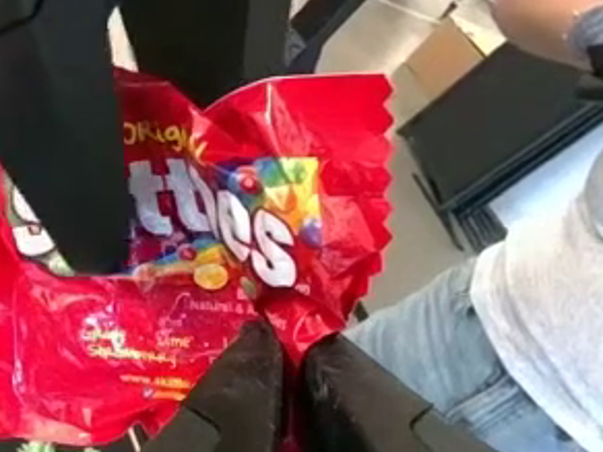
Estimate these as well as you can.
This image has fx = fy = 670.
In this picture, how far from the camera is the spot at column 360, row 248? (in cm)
Around 10.7 cm.
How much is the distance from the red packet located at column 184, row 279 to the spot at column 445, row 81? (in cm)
Around 363.7 cm.
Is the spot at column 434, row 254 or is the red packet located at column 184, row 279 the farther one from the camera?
The spot at column 434, row 254.
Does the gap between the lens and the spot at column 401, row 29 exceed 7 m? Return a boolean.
False
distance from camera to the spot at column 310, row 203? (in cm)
Around 10.6 cm.
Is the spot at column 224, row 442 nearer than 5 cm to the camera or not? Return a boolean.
False
